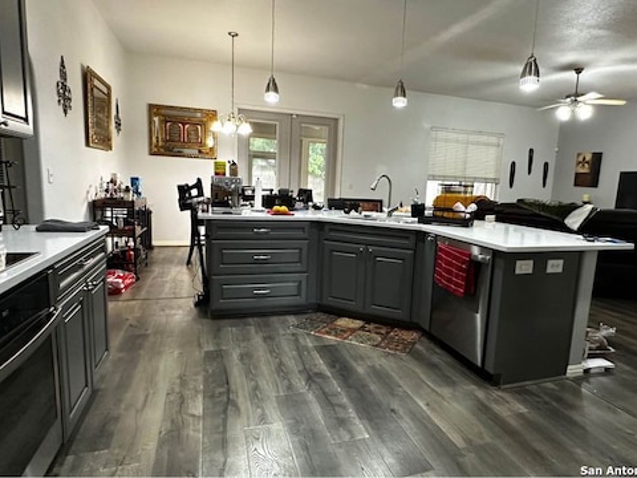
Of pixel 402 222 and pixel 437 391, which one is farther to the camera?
pixel 402 222

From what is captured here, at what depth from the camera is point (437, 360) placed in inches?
104

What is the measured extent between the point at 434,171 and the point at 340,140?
2098 millimetres

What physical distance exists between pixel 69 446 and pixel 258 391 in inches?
34.3

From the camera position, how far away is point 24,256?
1501mm

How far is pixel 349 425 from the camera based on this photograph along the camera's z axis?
1921mm

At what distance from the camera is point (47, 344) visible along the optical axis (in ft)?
4.84

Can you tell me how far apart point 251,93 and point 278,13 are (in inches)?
96.1

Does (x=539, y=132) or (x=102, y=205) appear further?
(x=539, y=132)

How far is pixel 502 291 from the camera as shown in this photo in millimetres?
2202

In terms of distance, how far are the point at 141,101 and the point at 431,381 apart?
5.96m

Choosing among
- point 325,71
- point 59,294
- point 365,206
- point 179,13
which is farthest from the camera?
point 325,71

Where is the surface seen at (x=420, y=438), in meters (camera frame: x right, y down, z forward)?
(0.49, 0.95, 1.82)

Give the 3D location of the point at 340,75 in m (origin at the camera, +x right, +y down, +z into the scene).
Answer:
(0.39, -2.76, 6.54)

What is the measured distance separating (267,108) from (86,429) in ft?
18.4

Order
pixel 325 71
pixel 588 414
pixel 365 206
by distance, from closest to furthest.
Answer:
1. pixel 588 414
2. pixel 365 206
3. pixel 325 71

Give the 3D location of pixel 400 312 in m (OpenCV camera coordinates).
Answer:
(0.68, 0.60, 3.14)

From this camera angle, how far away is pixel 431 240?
288 cm

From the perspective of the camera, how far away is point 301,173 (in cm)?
703

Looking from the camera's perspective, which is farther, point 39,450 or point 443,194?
point 443,194

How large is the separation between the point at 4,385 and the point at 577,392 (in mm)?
2735

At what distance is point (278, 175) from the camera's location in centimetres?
689

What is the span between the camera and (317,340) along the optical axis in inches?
116
